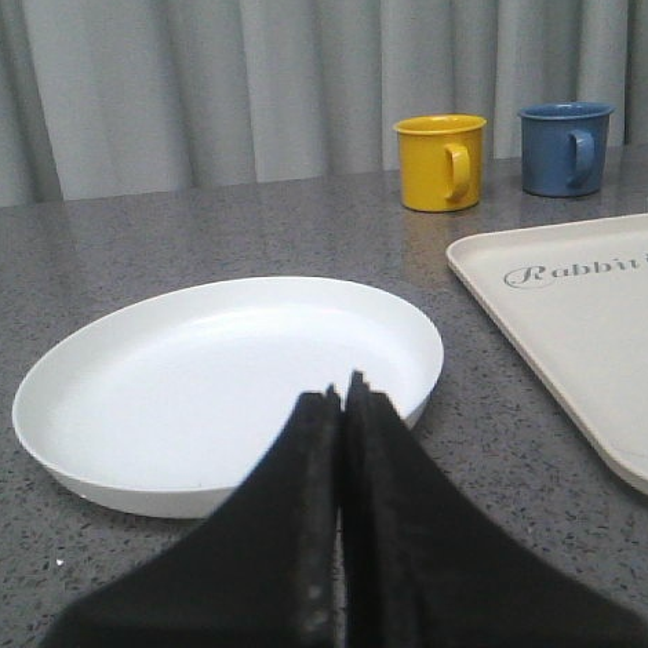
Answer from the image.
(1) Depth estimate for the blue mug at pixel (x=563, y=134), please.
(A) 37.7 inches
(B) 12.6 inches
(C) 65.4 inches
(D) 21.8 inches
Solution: (D)
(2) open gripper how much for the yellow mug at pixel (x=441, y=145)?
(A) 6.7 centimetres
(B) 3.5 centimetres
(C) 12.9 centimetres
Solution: (A)
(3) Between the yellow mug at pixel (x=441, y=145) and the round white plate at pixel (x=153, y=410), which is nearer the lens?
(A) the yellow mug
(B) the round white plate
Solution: (B)
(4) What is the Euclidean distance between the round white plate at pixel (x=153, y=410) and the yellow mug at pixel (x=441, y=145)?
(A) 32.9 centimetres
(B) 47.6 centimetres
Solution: (A)
